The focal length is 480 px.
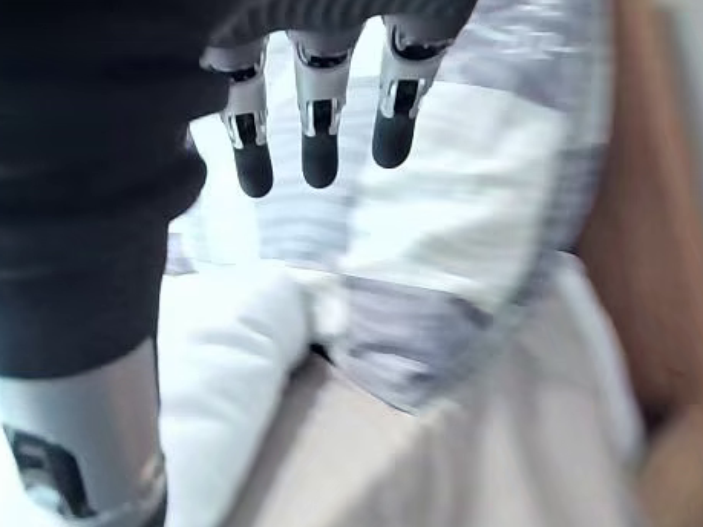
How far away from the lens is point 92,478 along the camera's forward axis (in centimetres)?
6.6

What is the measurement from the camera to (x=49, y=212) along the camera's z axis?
4.8 centimetres

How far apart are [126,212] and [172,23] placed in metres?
0.020

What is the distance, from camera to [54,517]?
6.8 cm

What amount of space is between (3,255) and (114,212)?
0.012 metres

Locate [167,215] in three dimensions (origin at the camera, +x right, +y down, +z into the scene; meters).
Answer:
(-0.023, -0.006, 0.059)

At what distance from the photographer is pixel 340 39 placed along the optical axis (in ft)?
0.407

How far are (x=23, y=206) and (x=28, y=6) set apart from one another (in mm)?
18

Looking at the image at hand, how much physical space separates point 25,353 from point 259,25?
5.6cm

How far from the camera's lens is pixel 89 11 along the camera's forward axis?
0.138 ft

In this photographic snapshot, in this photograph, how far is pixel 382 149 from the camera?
19.9cm

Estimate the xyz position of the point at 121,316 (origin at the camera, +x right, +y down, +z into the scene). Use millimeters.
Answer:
(-30, 7, 59)

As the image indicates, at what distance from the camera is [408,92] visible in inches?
6.17

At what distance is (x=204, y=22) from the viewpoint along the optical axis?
0.055 metres

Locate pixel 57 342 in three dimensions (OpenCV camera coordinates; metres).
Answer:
(-0.036, 0.010, 0.055)

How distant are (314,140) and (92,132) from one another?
145mm

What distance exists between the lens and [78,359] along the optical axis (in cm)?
5.7
